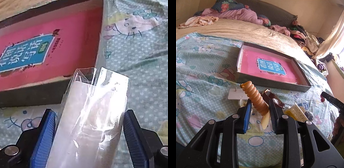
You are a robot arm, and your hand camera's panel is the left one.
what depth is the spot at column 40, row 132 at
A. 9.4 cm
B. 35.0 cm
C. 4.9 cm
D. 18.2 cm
A

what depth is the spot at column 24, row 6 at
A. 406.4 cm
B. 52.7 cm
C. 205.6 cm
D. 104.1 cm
B

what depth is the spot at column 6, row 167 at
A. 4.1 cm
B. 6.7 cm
B

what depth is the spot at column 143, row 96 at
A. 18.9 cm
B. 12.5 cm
A

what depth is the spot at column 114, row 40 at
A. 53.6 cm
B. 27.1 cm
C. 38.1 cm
B

